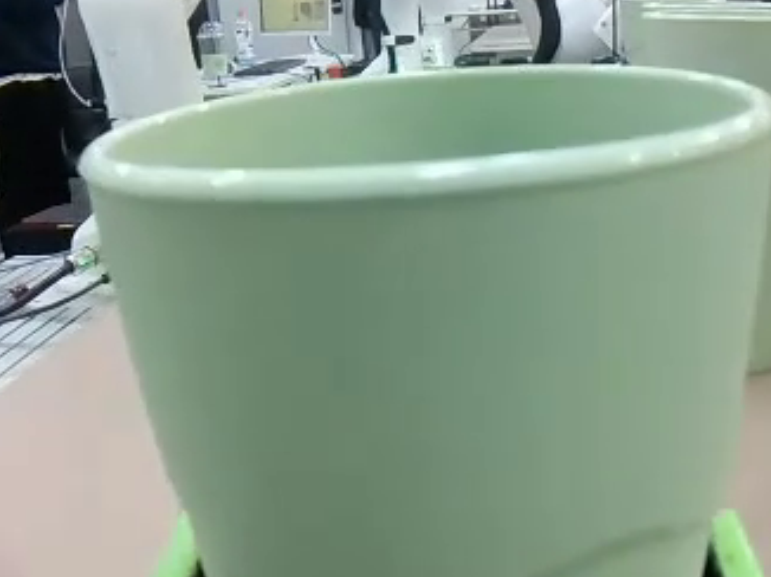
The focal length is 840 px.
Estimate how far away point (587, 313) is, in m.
0.065
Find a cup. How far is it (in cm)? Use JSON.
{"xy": [455, 485], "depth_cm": 7.0}
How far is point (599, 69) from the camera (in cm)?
11.6
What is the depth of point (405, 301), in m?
0.062
